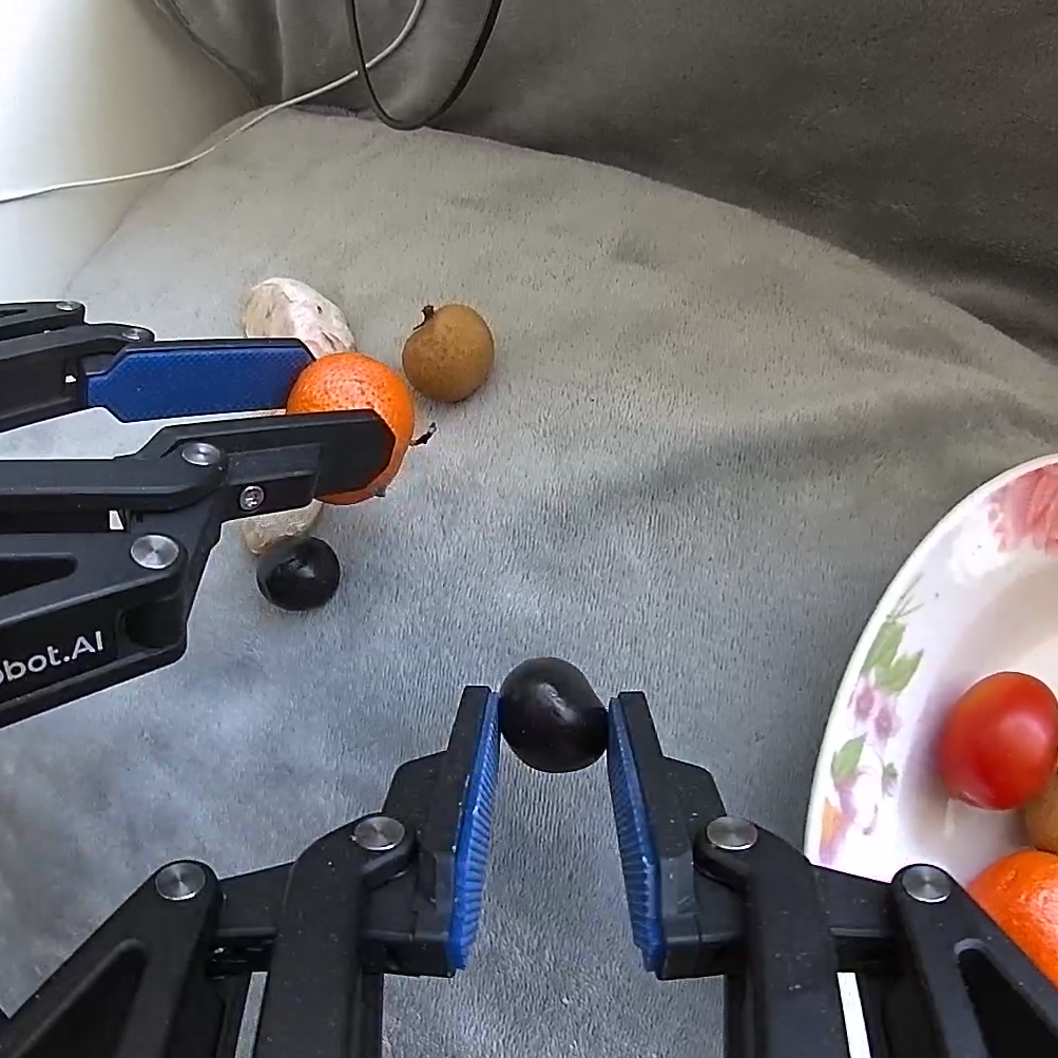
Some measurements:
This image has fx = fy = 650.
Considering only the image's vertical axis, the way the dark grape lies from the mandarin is up.
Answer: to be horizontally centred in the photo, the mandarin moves left.
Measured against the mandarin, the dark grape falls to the left in the image.
